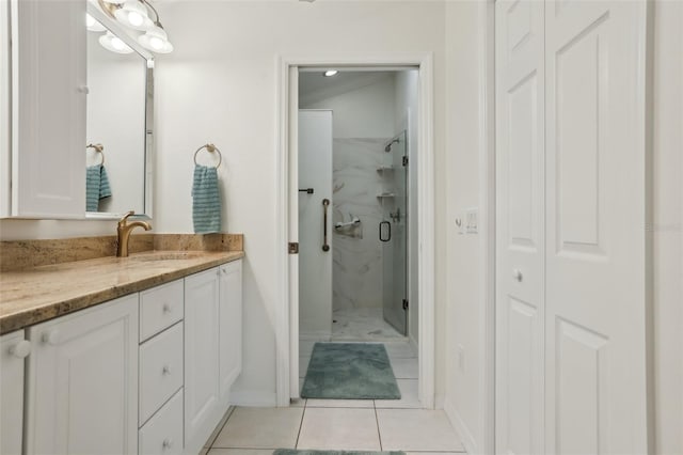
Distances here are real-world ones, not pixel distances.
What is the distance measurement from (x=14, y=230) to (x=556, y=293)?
1.95 m

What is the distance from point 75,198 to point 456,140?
1775 millimetres

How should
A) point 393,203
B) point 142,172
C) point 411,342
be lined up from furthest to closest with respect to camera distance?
point 393,203 > point 411,342 > point 142,172

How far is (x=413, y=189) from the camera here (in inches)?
121

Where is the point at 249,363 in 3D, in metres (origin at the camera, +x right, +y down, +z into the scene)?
(-0.57, 0.84, 2.08)

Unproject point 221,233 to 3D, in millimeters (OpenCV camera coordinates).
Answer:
(-743, 36, 2096)

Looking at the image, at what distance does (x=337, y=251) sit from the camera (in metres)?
4.32

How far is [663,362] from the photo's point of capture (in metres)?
0.66

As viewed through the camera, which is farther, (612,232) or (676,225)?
(612,232)

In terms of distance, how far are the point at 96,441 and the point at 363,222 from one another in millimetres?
3603

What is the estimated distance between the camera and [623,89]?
75 cm

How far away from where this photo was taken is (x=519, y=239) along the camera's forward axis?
49.4 inches

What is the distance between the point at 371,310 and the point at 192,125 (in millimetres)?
3000

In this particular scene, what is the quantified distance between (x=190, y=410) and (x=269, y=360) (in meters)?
0.71

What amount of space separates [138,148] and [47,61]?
2.94ft

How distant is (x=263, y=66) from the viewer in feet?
6.90

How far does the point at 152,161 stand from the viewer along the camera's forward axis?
2.11 m

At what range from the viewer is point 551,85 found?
104 centimetres

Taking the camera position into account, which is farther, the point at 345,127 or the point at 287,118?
the point at 345,127

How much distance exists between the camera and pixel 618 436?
788mm

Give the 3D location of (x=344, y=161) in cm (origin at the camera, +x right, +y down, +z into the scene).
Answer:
(3, -83, 427)

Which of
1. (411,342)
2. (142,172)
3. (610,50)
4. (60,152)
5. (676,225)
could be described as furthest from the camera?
(411,342)

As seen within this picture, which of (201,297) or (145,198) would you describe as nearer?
(201,297)
